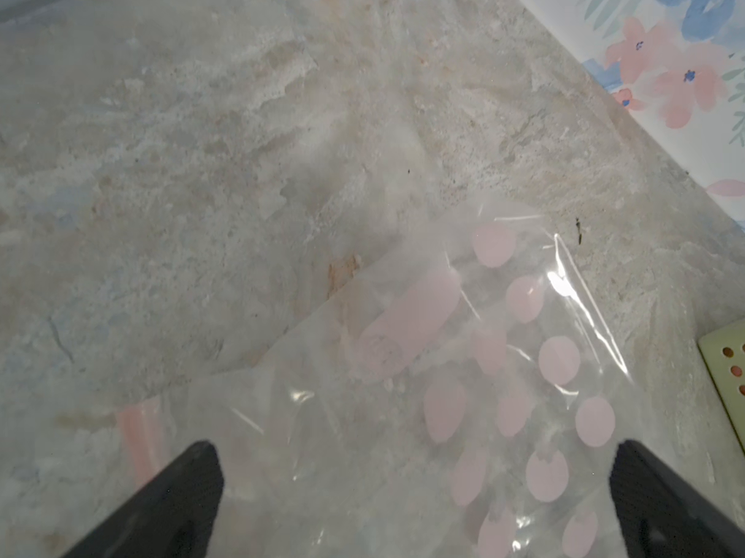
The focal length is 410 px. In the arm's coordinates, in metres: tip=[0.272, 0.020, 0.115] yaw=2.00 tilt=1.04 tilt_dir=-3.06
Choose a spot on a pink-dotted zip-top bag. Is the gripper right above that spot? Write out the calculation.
Pink-dotted zip-top bag: pixel (508, 391)
Where the gripper would land: (293, 454)
Gap right in the image: about 0.125 m
Gap up in the image: about 0.030 m
Image right, in the arm's axes = (cos(yaw), sin(yaw)) = (cos(2.00), sin(2.00)) = (-0.416, 0.909)
Image up, in the arm's axes = (-sin(yaw), cos(yaw)) = (-0.909, -0.416)
Move = gap right * image right + gap up * image up = 0.125 * (-0.416, 0.909) + 0.030 * (-0.909, -0.416) = (-0.079, 0.101) m
Target = tip + move = (0.272, 0.020) + (-0.079, 0.101) = (0.193, 0.121) m
Length of the move = sqrt((-0.079)^2 + 0.101^2) = 0.128 m
Lined up (within 0.02 m)? 0.128 >= 0.02, so no
